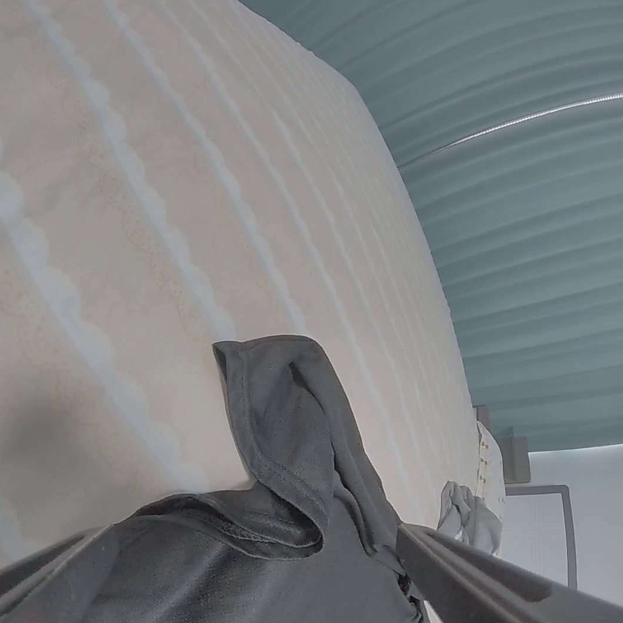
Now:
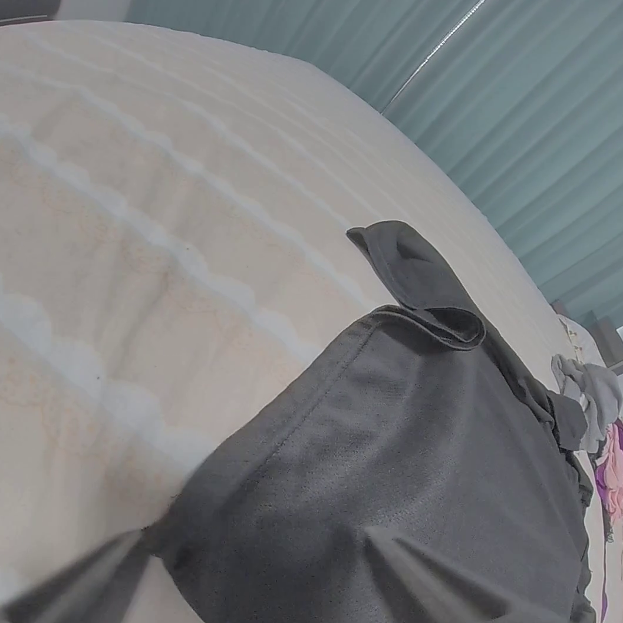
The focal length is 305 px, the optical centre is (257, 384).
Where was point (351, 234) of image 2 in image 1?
[218, 350]
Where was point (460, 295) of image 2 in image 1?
[322, 479]
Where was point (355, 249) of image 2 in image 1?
[211, 374]
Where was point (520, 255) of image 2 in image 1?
[466, 353]
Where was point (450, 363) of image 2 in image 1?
[257, 569]
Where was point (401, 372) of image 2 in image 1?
[171, 581]
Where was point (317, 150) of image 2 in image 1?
[263, 196]
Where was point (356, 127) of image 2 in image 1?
[352, 175]
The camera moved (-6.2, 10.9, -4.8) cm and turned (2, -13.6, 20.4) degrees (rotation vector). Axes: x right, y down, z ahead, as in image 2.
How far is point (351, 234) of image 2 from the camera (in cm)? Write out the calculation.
Match in image 1: (218, 350)
Lens distortion: too large to triangulate
Depth ≈ 22.7 cm
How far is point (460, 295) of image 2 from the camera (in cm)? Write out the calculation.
Match in image 1: (322, 479)
Lens distortion: too large to triangulate
Depth ≈ 20.9 cm
